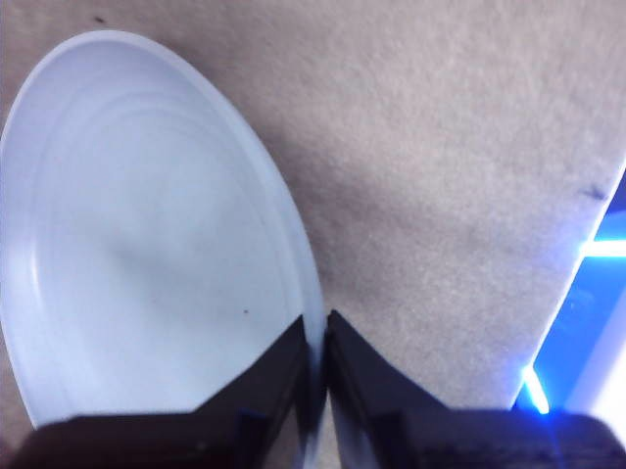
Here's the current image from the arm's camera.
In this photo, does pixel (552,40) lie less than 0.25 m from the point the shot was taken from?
Yes

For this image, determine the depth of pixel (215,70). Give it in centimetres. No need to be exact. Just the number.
21

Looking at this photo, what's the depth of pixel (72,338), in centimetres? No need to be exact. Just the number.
22

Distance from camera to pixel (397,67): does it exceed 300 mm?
No

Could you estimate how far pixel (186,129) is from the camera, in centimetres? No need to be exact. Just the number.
17

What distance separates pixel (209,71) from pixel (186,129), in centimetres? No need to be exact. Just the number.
6

